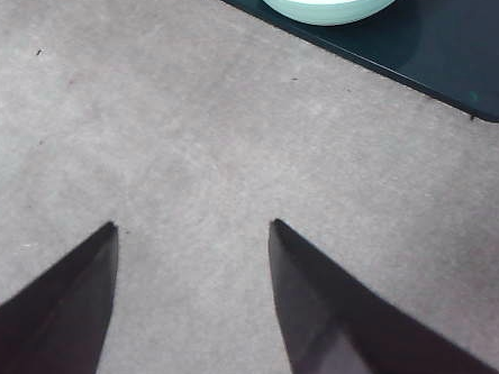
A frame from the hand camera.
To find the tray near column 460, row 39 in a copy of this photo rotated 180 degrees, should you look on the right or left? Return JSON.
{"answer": "left"}
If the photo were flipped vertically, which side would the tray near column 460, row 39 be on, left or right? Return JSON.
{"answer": "right"}
